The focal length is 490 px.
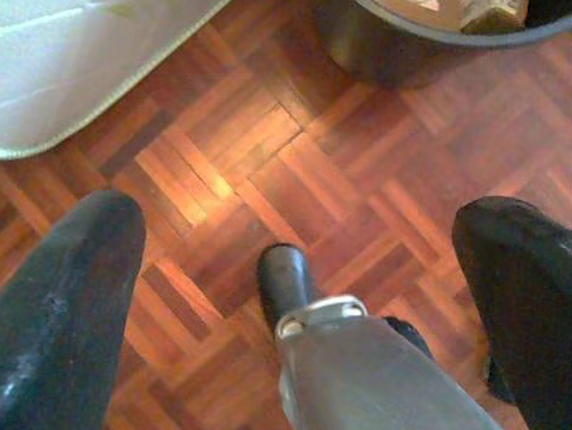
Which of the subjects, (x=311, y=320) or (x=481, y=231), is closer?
(x=481, y=231)

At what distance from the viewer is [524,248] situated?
8.0 centimetres

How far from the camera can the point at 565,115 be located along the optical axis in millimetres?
654

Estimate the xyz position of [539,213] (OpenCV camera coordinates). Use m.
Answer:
(0.045, 0.000, 0.088)

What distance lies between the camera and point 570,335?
0.228 feet

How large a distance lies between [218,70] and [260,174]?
14.8 centimetres

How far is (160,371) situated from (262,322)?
0.146 m

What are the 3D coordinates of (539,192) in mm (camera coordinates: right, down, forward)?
(338, -31, 657)

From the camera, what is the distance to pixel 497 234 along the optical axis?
0.293 feet

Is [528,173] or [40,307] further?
[528,173]

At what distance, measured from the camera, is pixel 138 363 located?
0.633 metres

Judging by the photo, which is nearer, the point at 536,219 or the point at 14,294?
the point at 14,294

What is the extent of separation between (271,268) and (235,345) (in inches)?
4.61

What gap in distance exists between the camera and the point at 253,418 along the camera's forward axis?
638 mm

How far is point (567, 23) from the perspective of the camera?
36.4cm

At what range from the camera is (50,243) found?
2.86 inches

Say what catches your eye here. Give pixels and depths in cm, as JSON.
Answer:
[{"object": "parquet floor", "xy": [241, 177], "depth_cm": 63.8}]

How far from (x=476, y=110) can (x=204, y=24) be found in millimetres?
378
